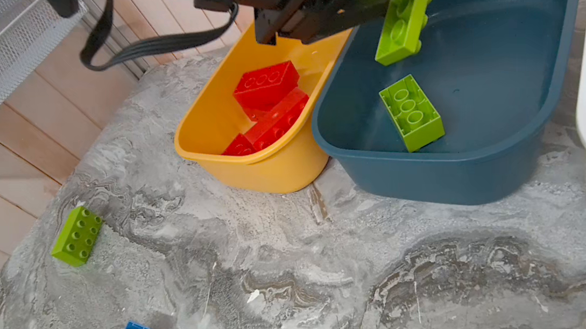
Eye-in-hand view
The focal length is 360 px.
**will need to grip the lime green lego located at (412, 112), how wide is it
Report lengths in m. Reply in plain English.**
The lime green lego located at (412, 112) is approximately 0.034 m in width.

